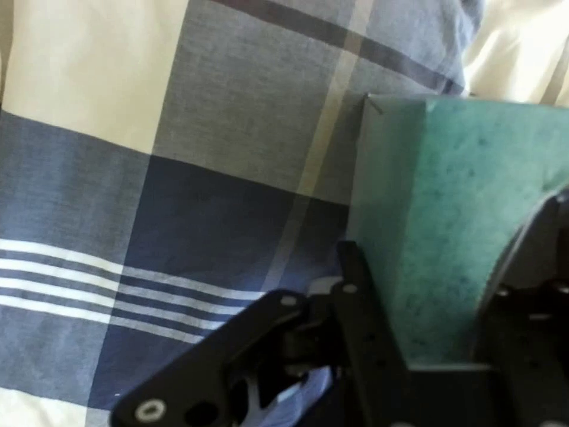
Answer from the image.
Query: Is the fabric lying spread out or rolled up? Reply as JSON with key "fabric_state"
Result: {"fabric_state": "spread out"}
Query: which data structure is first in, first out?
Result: A queue
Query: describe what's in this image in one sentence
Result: A close-up from a gripper camera shows black gripper parts by a green box with a dark opening, on plaid fabric in blue, grey and cream.
Query: Using depth, how far is the box at (x=467, y=142) from the point at (x=350, y=74)? (Unit: inches)
Result: 4.9
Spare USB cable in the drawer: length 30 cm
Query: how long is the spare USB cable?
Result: 30 cm
Query: camera to the box at (x=467, y=142) distance pls
(Unit: inches)
Result: 4.0
Query: What is the depth value of the point at (x=350, y=74)? (Unit: inches)
Result: 8.4
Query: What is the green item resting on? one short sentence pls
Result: It's resting on the plaid fabric.
